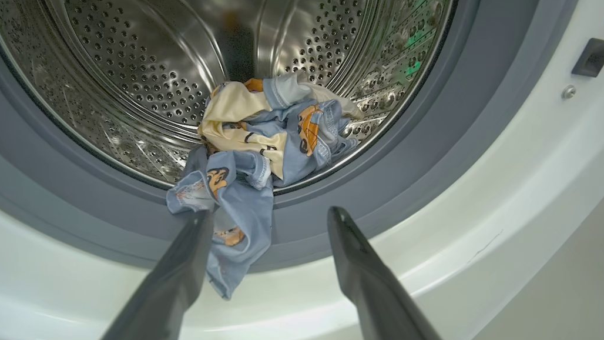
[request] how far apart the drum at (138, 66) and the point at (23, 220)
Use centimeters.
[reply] 38.4cm
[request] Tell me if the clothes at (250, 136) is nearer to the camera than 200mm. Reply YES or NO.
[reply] NO
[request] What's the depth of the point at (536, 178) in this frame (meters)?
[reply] 0.225m
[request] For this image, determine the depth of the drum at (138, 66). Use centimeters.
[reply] 44.6cm
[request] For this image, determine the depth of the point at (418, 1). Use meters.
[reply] 0.398m
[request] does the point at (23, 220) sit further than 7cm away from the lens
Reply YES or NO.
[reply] YES
